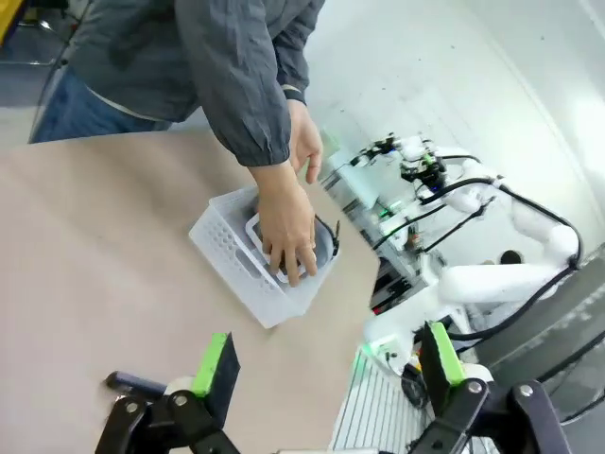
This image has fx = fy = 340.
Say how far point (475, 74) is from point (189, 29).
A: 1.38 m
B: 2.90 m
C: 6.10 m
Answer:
B
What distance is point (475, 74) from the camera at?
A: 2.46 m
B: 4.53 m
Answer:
A
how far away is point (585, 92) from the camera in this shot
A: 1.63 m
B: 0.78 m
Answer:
A
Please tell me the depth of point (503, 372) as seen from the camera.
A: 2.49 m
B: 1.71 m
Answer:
A
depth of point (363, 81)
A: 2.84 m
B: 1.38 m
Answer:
A
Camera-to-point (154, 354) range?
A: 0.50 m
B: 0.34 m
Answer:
B
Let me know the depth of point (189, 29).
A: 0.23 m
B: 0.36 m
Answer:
B
